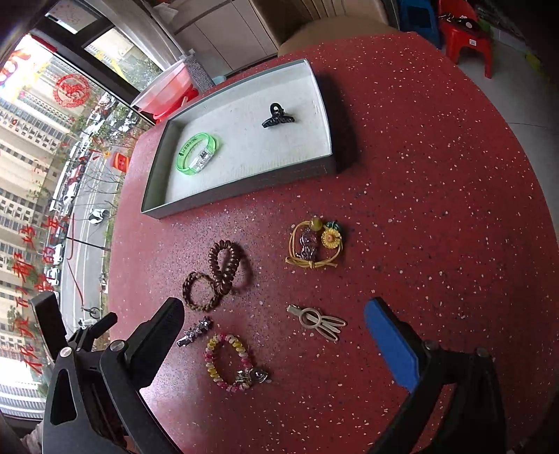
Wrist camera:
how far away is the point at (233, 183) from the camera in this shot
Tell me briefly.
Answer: Estimated at 22.8 centimeters.
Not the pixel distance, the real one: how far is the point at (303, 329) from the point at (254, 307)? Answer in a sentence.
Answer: That's roughly 5.7 centimeters.
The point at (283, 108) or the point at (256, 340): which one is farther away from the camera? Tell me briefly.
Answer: Looks like the point at (283, 108).
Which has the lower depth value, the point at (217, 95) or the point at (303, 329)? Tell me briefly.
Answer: Should be the point at (303, 329).
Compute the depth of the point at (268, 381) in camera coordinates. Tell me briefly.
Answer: Around 18.8 centimeters.
